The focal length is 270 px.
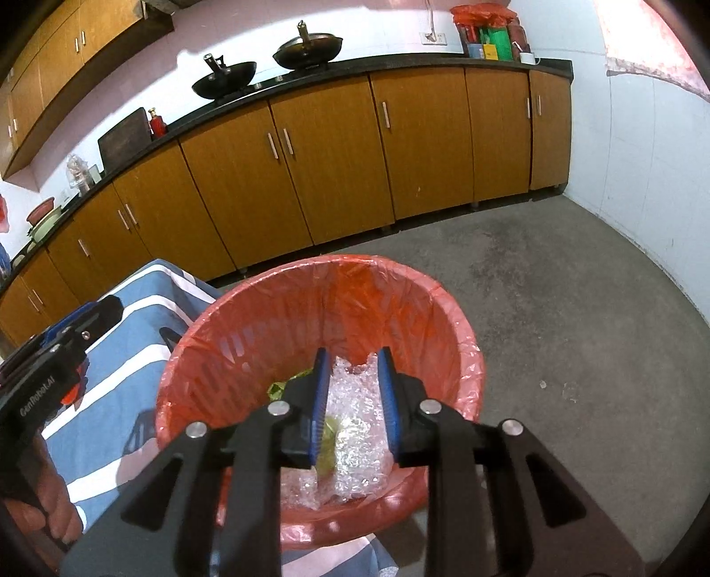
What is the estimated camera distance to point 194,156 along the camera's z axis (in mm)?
822

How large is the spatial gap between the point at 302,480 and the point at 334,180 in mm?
1017

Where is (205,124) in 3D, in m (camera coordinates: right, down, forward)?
(-0.546, -0.608, 0.762)

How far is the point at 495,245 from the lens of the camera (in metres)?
1.023

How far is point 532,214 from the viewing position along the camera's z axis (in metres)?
1.135

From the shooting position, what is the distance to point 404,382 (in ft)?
0.308

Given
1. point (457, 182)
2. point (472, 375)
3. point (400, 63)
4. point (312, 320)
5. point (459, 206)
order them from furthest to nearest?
point (459, 206) > point (457, 182) > point (400, 63) > point (312, 320) > point (472, 375)

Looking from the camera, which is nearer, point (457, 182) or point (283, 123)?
point (283, 123)

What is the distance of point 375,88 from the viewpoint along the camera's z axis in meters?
0.806

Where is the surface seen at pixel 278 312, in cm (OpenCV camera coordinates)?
(-9.1, 2.7, 32.1)

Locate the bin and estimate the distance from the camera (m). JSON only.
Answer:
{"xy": [399, 284], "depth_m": 0.264}

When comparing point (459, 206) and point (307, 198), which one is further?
point (459, 206)

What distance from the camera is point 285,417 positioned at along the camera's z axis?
0.072 metres

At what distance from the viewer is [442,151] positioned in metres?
1.002

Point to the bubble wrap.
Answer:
(359, 426)

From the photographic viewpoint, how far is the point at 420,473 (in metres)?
0.119

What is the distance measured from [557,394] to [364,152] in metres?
1.042

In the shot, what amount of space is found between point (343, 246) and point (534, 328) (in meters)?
0.875

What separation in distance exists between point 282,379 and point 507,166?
4.357 ft
